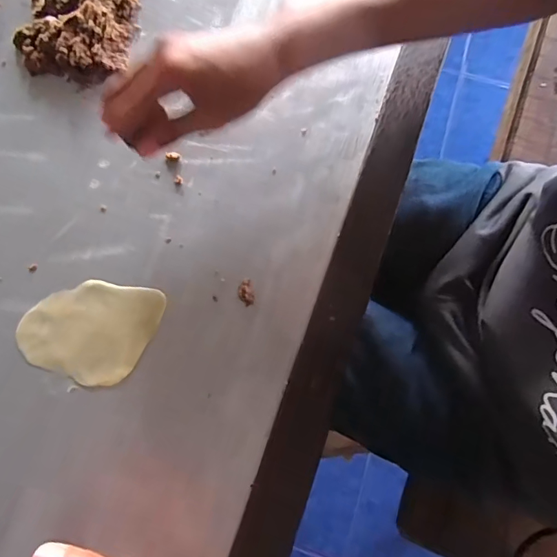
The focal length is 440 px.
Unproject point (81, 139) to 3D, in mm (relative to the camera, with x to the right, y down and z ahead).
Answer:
(-161, -114, 342)

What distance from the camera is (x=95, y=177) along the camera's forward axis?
33.9 centimetres

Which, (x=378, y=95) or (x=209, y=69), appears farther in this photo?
(x=378, y=95)

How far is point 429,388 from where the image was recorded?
403 millimetres

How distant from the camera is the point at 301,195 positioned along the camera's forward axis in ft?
1.130

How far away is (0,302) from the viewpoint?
12.61 inches

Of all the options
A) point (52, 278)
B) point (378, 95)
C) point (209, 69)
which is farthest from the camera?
point (378, 95)

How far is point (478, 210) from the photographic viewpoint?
43.1 cm

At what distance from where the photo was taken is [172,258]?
0.332 meters

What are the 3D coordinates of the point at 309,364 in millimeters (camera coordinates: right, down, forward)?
(26, 76, 410)

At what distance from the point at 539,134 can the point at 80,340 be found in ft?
2.155

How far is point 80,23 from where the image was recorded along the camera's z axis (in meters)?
0.335

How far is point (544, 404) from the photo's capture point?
30.5cm

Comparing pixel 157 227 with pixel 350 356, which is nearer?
pixel 157 227

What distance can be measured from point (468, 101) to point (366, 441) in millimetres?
1001

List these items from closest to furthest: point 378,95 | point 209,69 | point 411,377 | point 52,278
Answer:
point 209,69
point 52,278
point 378,95
point 411,377

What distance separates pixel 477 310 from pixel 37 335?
0.369m

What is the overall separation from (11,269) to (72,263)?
1.81 inches

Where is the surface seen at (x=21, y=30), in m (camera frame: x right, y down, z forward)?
(-0.216, -0.208, 0.340)

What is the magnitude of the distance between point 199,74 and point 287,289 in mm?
162

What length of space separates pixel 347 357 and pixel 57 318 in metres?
0.247

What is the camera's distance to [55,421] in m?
0.314

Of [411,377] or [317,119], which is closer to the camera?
[317,119]
